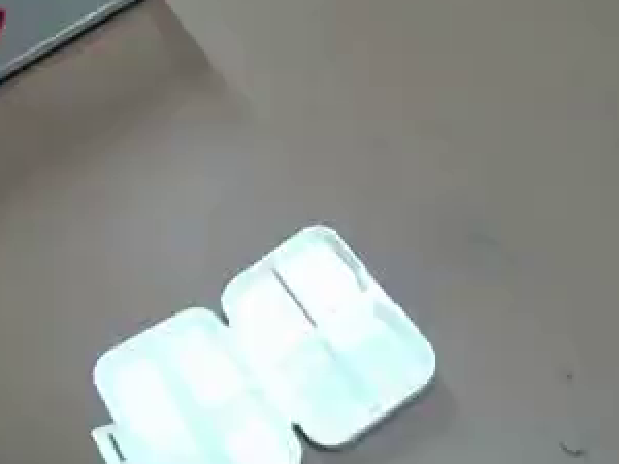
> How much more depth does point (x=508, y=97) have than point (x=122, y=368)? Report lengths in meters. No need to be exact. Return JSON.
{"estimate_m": 0.08}
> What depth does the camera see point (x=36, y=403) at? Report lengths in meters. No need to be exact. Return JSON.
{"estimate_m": 0.43}
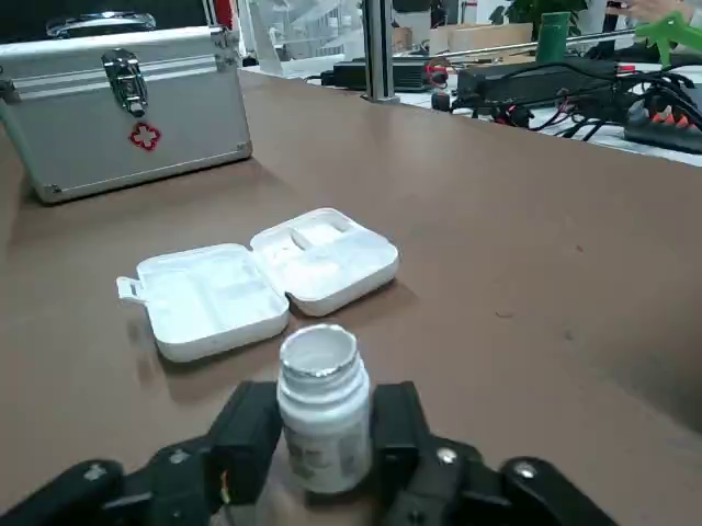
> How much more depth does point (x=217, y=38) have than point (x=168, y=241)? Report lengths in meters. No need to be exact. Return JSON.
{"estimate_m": 0.11}
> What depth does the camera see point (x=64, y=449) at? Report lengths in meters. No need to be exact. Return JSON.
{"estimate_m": 0.19}
